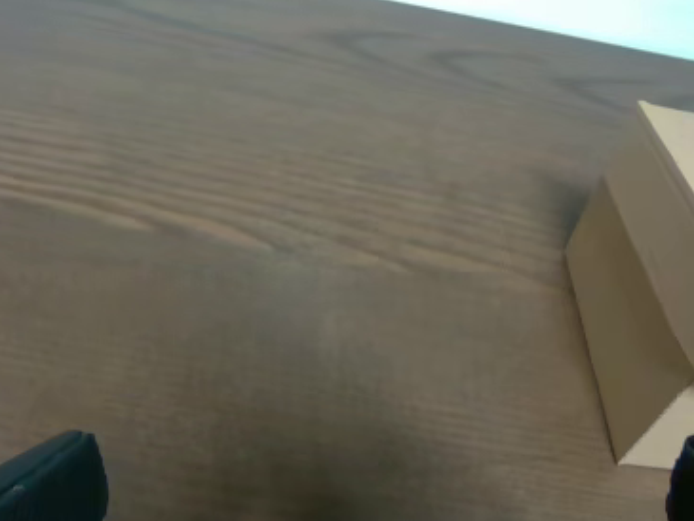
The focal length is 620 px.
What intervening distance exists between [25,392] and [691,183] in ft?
0.89

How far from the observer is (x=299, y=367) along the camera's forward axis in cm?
27.3

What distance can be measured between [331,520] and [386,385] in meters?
0.07

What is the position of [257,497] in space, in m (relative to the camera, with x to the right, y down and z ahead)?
(-0.033, 0.087, 0.231)

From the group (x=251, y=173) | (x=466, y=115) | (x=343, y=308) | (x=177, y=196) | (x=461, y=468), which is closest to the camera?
(x=461, y=468)

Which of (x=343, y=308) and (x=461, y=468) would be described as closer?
(x=461, y=468)

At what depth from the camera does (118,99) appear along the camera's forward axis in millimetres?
398

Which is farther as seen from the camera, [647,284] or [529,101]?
[529,101]

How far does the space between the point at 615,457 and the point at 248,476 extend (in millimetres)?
155

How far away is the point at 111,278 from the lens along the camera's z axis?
29.6 cm

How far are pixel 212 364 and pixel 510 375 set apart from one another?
135mm

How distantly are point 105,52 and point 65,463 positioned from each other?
41.0 centimetres

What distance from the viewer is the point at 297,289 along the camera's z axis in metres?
0.31

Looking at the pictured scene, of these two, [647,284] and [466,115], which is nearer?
[647,284]

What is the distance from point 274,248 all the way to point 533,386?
0.15 metres

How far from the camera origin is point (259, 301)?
0.30 meters

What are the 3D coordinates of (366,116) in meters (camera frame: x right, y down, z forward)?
(0.014, -0.099, 0.424)

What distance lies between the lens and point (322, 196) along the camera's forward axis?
35.8cm

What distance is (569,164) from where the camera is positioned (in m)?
0.42

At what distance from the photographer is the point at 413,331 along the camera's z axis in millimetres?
296

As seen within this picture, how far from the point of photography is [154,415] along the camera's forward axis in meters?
0.25

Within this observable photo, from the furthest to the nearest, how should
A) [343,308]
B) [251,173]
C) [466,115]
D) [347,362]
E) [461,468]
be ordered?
[466,115] > [251,173] > [343,308] > [347,362] > [461,468]

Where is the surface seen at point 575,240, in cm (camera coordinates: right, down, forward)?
(12.7, -1.1, 33.7)
